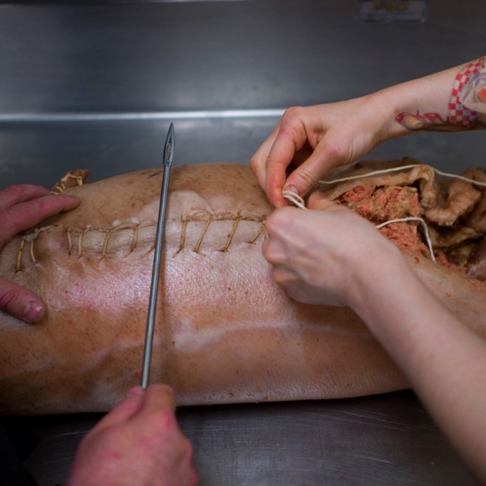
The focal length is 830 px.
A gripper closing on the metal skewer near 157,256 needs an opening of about 0.7 centimetres.
